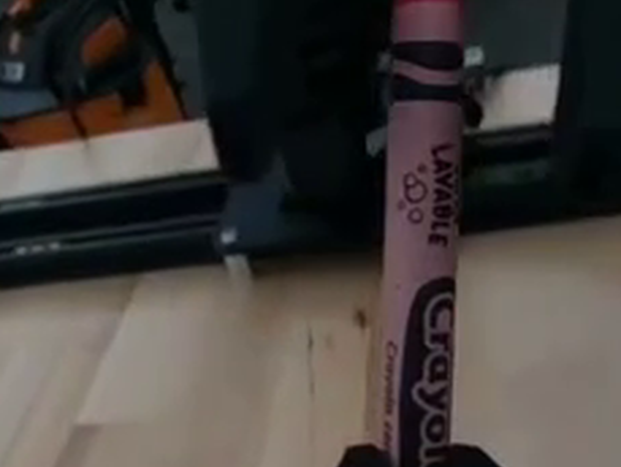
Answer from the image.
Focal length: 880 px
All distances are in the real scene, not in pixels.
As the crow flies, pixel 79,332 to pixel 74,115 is 65.8 inches.
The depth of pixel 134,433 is 14.7 inches.
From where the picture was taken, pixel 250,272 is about 18.0 inches away.
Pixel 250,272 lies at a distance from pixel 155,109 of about 69.4 inches.
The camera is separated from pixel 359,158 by 17.3 inches.
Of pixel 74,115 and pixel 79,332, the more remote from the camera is pixel 74,115.
